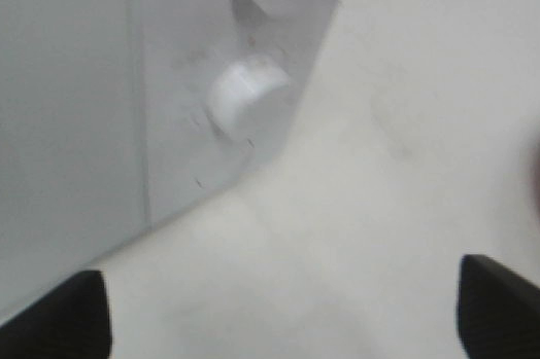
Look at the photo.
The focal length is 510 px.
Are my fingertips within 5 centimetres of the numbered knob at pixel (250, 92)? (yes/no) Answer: No.
